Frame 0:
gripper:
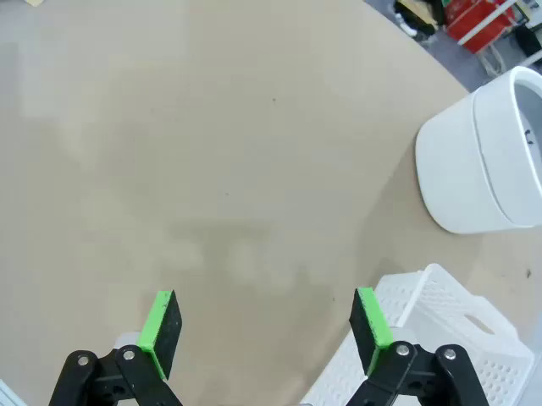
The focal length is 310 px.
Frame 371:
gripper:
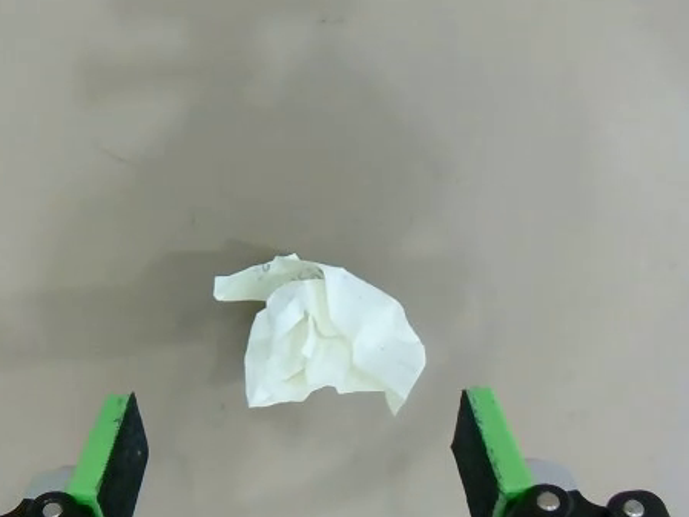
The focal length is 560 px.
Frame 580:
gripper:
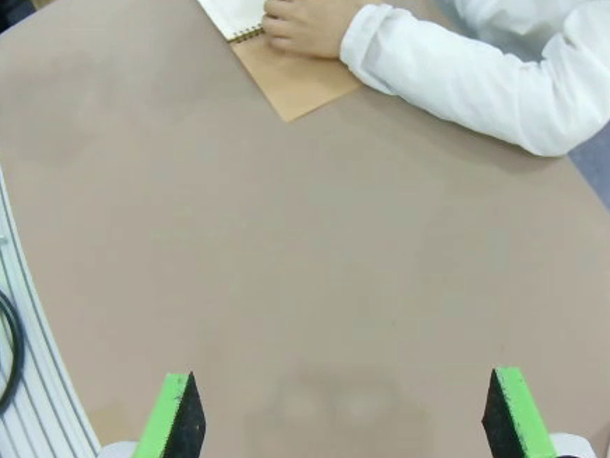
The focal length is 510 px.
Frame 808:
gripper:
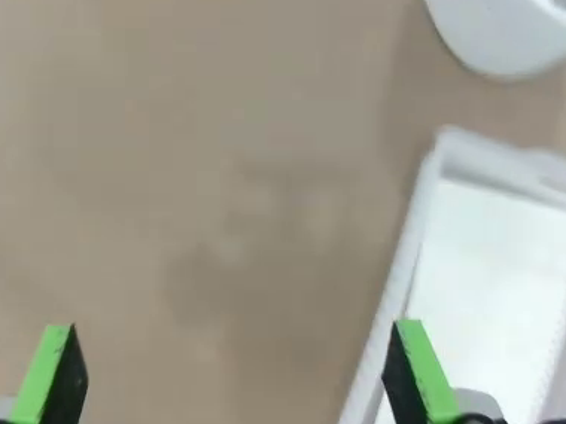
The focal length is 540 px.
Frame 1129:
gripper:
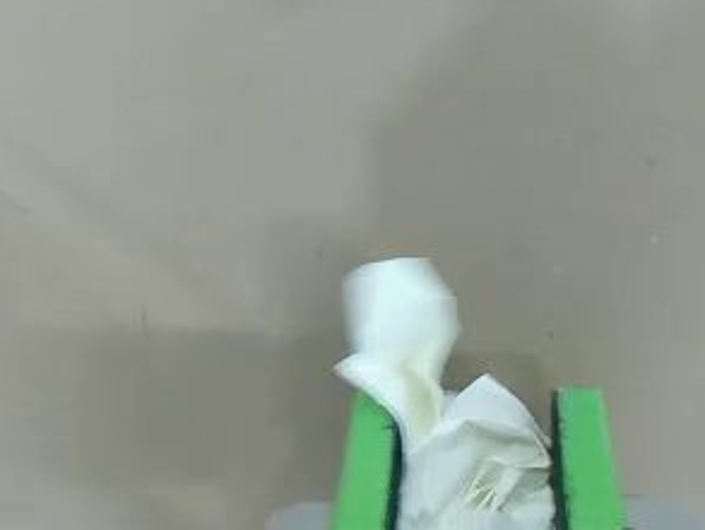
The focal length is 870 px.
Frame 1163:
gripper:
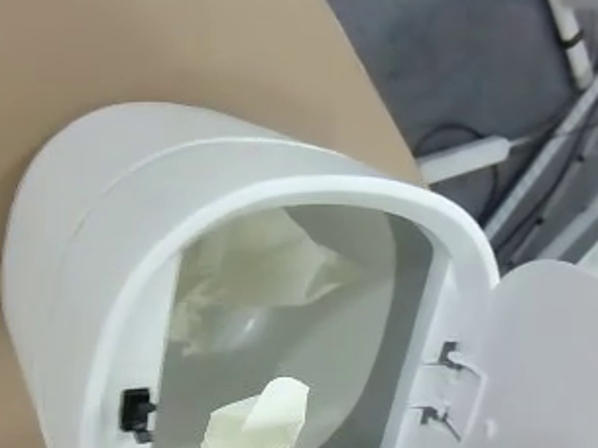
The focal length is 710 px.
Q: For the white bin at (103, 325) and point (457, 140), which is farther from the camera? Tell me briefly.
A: point (457, 140)
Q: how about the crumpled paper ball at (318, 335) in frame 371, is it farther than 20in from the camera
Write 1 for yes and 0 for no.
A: 0
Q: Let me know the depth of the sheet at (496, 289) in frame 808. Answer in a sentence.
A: Its depth is about 16in.
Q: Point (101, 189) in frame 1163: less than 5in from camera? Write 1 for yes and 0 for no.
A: 0
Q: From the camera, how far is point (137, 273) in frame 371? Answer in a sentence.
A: That's 7in.
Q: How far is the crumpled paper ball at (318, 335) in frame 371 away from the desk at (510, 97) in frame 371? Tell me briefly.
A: Approximately 4in.
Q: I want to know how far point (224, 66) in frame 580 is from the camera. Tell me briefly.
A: Looks like 23in.
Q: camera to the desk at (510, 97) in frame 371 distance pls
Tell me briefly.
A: Looks like 8in.
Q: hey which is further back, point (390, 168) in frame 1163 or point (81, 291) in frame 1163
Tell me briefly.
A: Looks like point (390, 168) in frame 1163.
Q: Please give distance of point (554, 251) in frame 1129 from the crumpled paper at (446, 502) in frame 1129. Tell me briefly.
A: Close to 2in.
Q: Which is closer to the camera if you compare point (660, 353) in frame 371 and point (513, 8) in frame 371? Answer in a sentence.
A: The nearer one is point (513, 8) in frame 371.
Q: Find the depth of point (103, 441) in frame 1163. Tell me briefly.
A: Looks like 7in.
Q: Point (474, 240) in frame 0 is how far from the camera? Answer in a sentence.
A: I'd estimate 12in.
